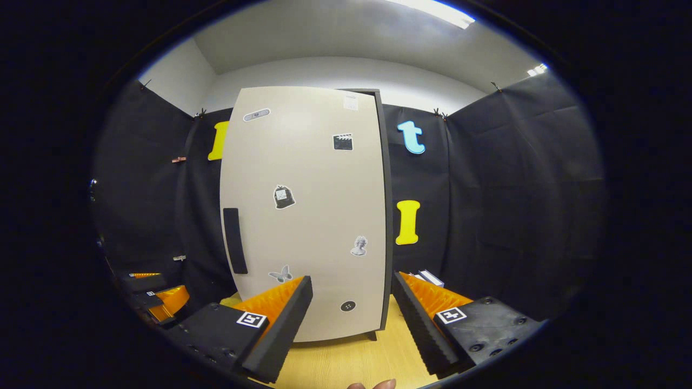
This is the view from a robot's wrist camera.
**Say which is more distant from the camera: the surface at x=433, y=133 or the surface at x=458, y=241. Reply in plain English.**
Between the surface at x=433, y=133 and the surface at x=458, y=241, the object deeper in the scene is the surface at x=433, y=133.

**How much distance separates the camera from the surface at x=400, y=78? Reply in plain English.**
The surface at x=400, y=78 lies at roughly 113.9 cm from the camera.

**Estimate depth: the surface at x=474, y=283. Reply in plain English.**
The distance from the camera to the surface at x=474, y=283 comes out to 77.6 cm.

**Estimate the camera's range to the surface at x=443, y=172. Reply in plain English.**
In this image, the depth of the surface at x=443, y=172 is roughly 112.5 cm.

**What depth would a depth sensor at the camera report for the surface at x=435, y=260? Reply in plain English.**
Relative to the camera, the surface at x=435, y=260 sits at a depth of 108.8 cm.

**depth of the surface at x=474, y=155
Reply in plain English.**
Relative to the camera, the surface at x=474, y=155 sits at a depth of 88.8 cm.

